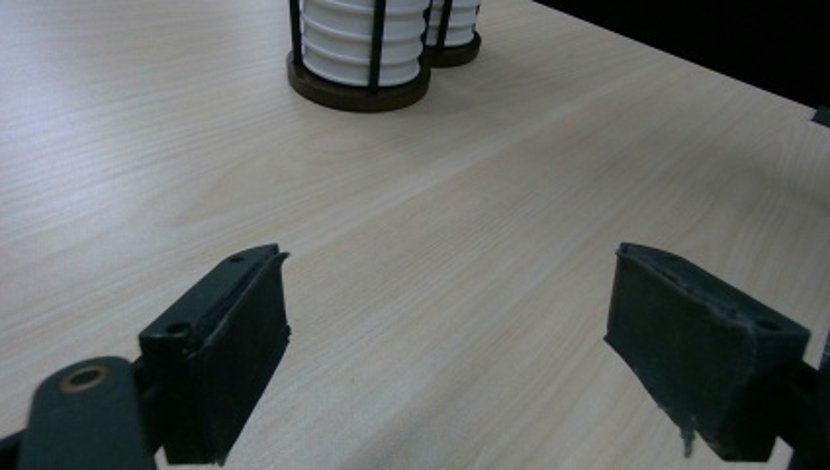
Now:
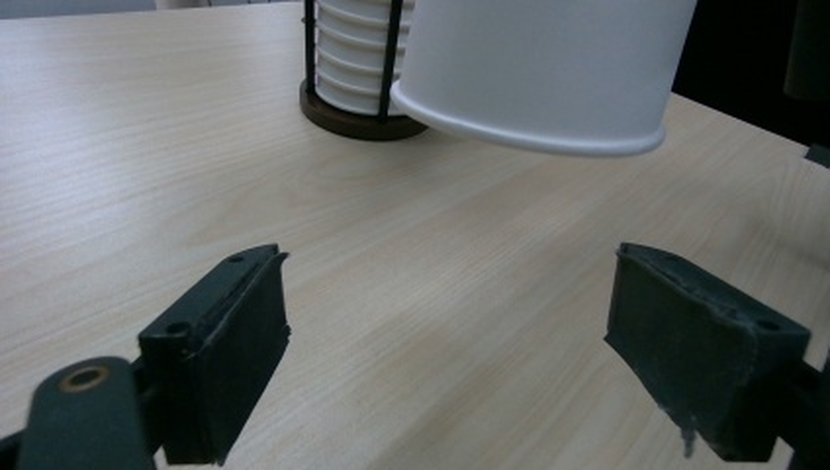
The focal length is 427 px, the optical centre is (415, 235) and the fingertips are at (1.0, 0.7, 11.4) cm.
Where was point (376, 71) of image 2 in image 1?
[365, 39]
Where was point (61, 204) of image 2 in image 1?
[40, 186]
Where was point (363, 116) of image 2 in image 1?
[352, 87]
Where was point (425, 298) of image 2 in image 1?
[420, 273]
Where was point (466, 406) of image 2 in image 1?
[463, 381]
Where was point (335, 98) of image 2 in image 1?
[323, 69]
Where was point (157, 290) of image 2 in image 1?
[142, 272]
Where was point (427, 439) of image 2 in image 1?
[423, 416]
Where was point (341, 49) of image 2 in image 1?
[328, 17]
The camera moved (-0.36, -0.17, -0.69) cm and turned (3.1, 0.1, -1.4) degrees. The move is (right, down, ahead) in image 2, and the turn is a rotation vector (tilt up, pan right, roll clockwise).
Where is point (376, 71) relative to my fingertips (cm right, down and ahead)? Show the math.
Match in image 1: (365, 39)
Lens distortion: small
Without the rotation = (365, 39) rotated by (-3.1, -0.1, 1.4) degrees = (370, 65)
Shift in x = 370 - 376 = -6 px, too small to triangulate
Depth ≈ 27.5 cm
Right of the camera = (x - centre x) × depth / focal length = (376 - 415) × 27.5 / 427 = -2.5 cm
Down from the camera = (y - centre y) × depth / focal length = (71 - 235) × 27.5 / 427 = -10.6 cm
From the fingertips = (right, down, depth) - fingertips = (-2.5, -10.6, 27.5) - (1.0, 0.7, 11.4) = (-3.5, -11.3, 16.1) cm
Would closing now pinch that exact spot? no
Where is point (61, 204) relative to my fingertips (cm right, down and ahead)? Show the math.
Match in image 1: (40, 186)
Lens distortion: small
Without the rotation = (40, 186) rotated by (-3.1, -0.1, 1.4) degrees = (42, 200)
Shift in x = 42 - 61 = -19 px
Pixels from centre = 42 - 415 = -373 px
Depth = (focal length × move right - pixels from centre × move ahead) / shift = (427 × (-0.36) - (-373) × (-0.69)) / (-19) = (-153.72 - 257.37) / (-19) = -411.09 / (-19) = 21.6 cm
Right of the camera ≈ -18.1 cm
Down from the camera ≈ -1.6 cm
From the fingertips = (right, down, depth) - fingertips = (-18.1, -1.6, 21.6) - (1.0, 0.7, 11.4) = (-19.1, -2.3, 10.2) cm
Would closing now pinch that exact spot? no
